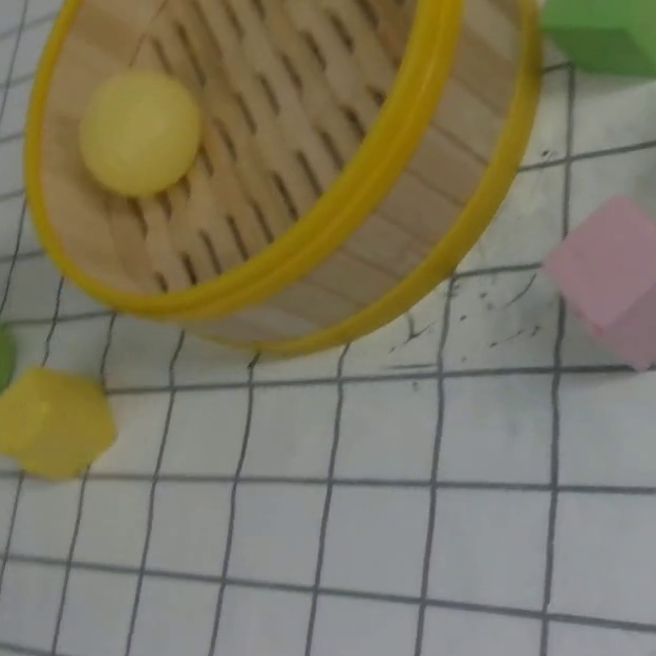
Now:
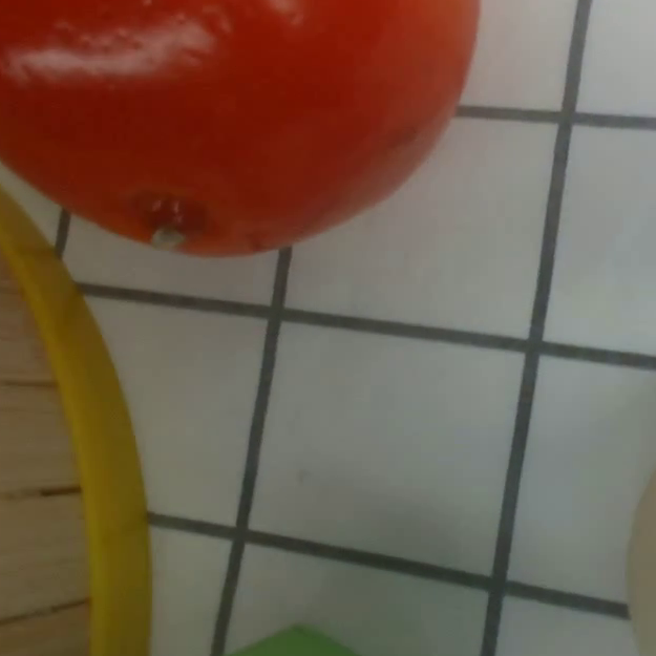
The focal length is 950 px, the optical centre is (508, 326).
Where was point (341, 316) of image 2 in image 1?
out of view
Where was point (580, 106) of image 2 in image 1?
out of view
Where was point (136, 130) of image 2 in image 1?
out of view
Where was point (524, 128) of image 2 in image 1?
out of view
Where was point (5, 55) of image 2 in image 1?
out of view
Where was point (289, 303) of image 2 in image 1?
out of view
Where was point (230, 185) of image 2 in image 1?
out of view
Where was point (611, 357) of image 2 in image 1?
out of view
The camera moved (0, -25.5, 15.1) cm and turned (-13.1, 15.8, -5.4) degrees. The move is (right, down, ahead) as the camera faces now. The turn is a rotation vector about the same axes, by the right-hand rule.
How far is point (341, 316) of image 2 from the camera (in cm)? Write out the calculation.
Match in image 1: out of view, so can't triangulate
Depth ≈ 16.9 cm
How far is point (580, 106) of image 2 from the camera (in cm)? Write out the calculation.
Match in image 1: out of view, so can't triangulate
Depth ≈ 16.3 cm
